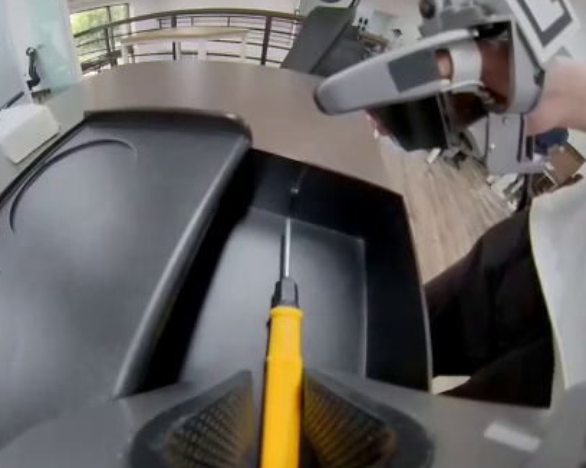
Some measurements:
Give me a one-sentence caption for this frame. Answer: A gripper holds a yellow screwdriver over an open black box on a table.
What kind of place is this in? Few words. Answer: Indoor room with a wooden floor
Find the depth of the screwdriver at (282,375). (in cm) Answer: 10.3
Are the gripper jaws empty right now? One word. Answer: No
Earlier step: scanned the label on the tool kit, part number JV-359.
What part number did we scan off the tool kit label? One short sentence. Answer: The scanned part number was JV-359.
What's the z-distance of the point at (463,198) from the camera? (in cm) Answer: 197.2
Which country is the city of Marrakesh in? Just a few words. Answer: Morocco
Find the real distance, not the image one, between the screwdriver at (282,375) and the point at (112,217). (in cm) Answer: 11.8
